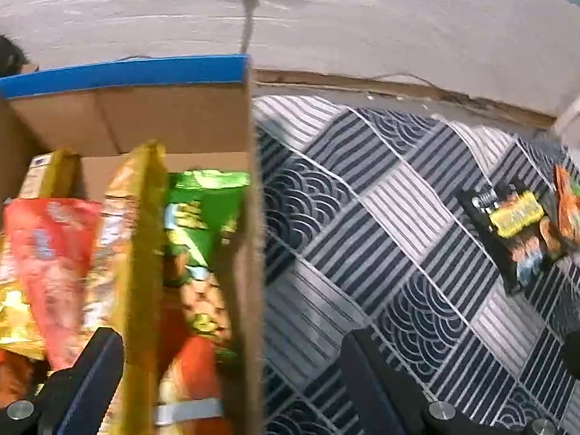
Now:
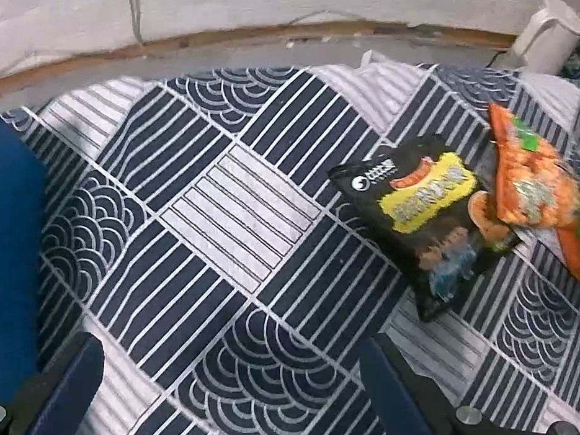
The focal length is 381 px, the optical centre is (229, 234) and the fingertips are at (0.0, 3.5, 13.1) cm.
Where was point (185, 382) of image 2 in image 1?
[381, 313]
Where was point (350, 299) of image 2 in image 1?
[469, 276]
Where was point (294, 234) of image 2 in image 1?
[438, 229]
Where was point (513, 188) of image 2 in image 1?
[567, 217]
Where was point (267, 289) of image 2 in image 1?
[424, 261]
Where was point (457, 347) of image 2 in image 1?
[526, 320]
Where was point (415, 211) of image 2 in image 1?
[510, 224]
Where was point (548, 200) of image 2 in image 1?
out of view
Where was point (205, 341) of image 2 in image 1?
[391, 288]
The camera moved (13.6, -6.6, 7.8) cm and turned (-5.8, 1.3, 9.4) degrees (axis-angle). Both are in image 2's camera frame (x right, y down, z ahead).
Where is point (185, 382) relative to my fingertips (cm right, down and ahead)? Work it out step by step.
Same point in image 1: (381, 313)
Lens distortion: too large to triangulate
Depth ≈ 19.4 cm
Right of the camera ≈ -2.4 cm
Down from the camera ≈ 8.0 cm
From the fingertips = (right, down, depth) − fingertips = (-2.4, 8.0, 19.4) − (0.0, 3.5, 13.1) = (-2.4, 4.5, 6.3) cm
Would the fingertips close on that exact spot? no
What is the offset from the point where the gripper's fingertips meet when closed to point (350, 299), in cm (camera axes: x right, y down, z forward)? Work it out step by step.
Same point in image 1: (469, 276)
Lens distortion: too large to triangulate
Depth ≈ 22.0 cm
Right of the camera ≈ 7.3 cm
Down from the camera ≈ 3.9 cm
From the fingertips = (right, down, depth) − fingertips = (7.3, 3.9, 22.0) − (0.0, 3.5, 13.1) = (7.3, 0.4, 8.9) cm
Would the fingertips close on that exact spot? no
